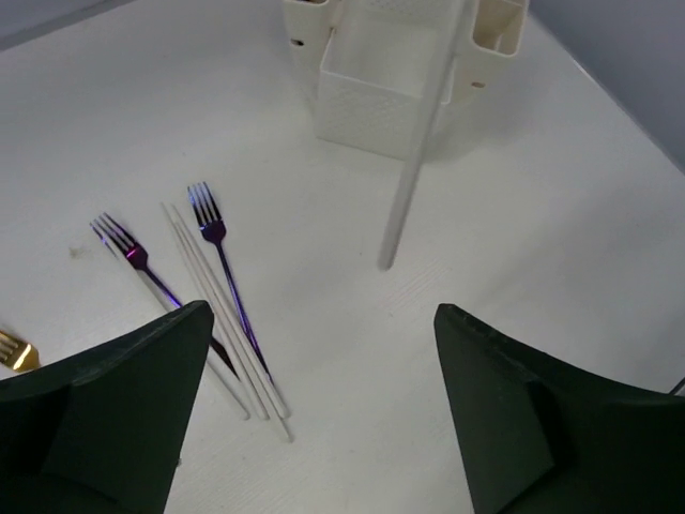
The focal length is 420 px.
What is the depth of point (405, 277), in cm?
42.0
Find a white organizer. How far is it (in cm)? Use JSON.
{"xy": [362, 53], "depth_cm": 49.6}
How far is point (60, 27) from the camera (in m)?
0.470
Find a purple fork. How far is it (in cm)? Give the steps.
Location: (208, 214)
Opposite edges: (197, 183), (260, 362)
Span in pixels = sqrt((260 - 197)^2 + (362 - 183)^2) = 190 px
True span ≈ 19.1 cm
Distance from the camera = focal length * true span / span in pixels = 420 * 19.1 / 190 = 42.2 cm
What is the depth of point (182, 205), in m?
0.419
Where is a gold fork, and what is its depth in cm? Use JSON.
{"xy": [17, 353], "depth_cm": 35.9}
